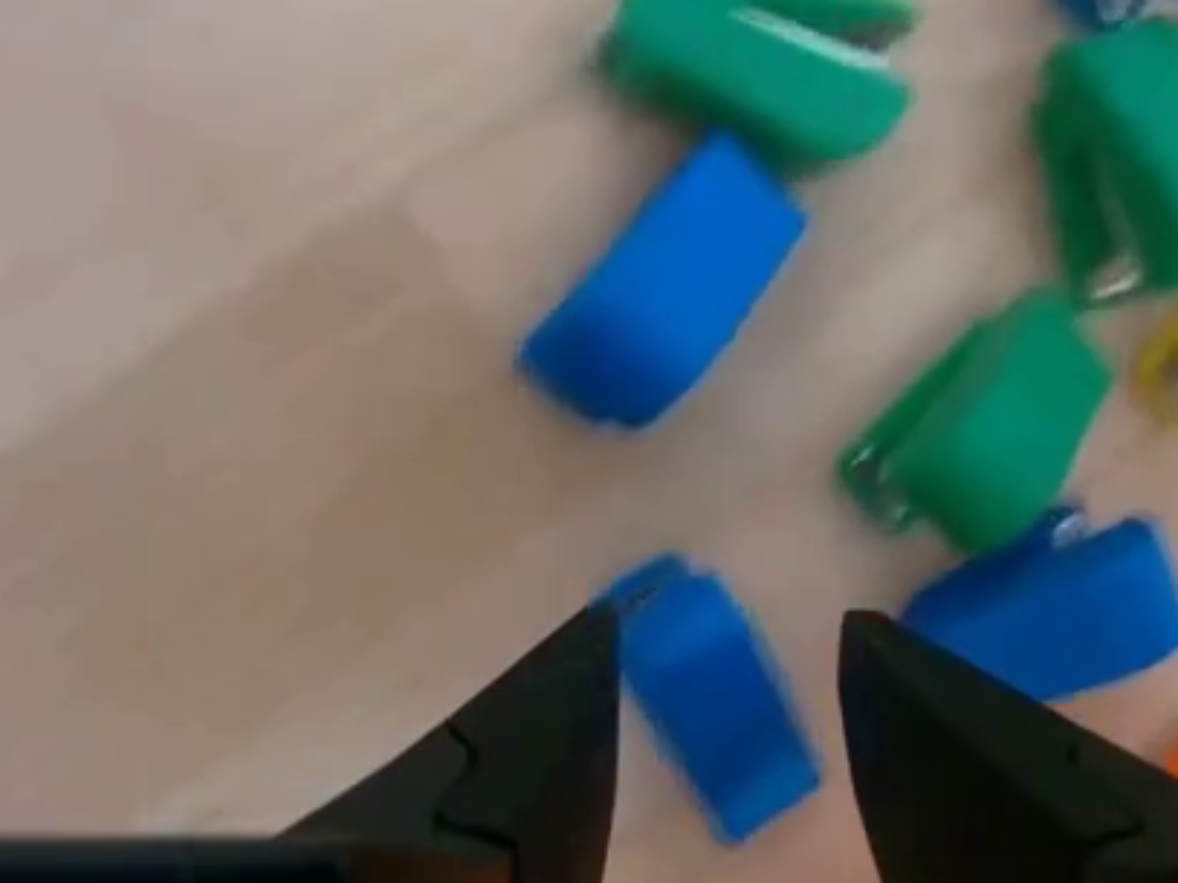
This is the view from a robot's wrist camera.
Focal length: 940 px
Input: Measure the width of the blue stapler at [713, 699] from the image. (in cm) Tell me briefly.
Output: Side to side, the width of the blue stapler at [713, 699] is about 1.8 centimeters.
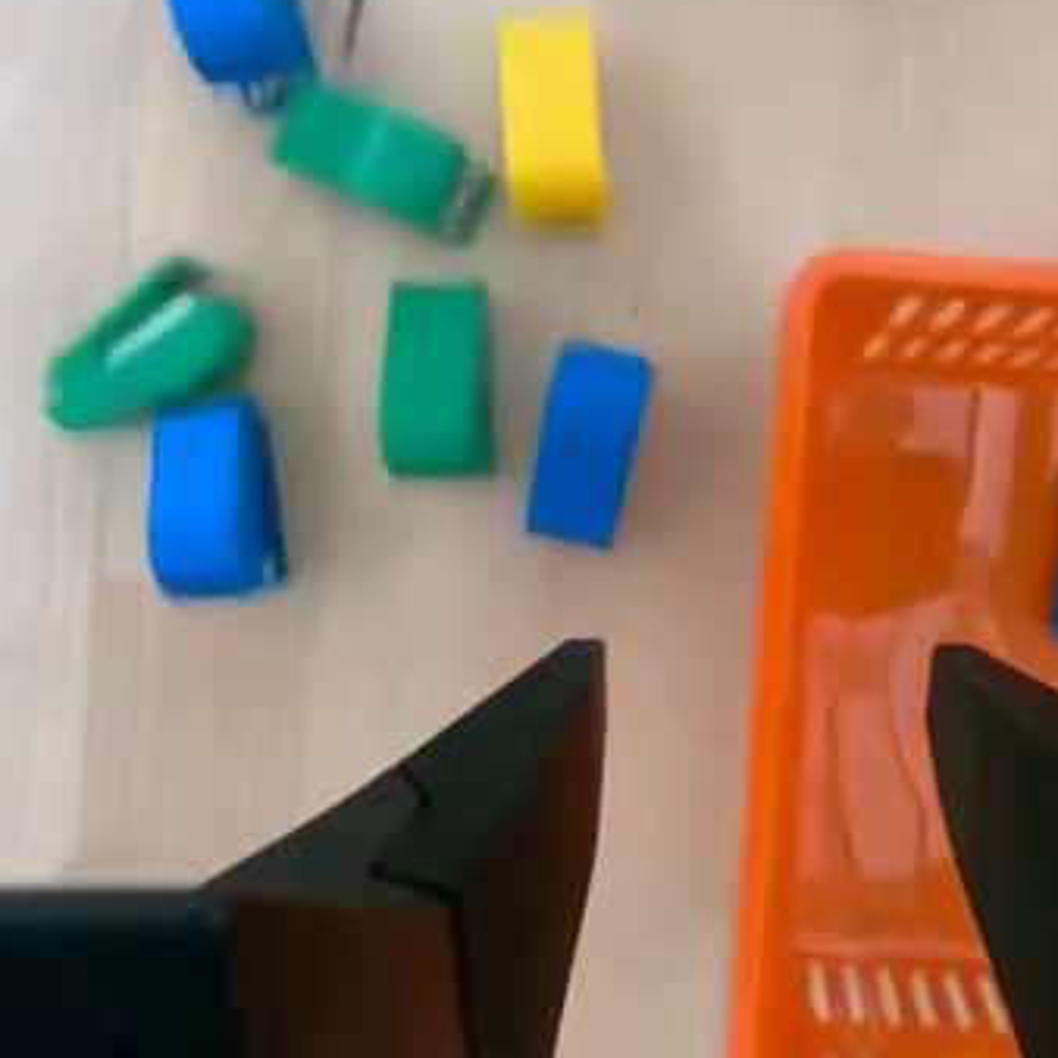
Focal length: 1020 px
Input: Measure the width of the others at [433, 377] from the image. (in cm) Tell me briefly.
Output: Side to side, the width of the others at [433, 377] is about 2.0 centimeters.
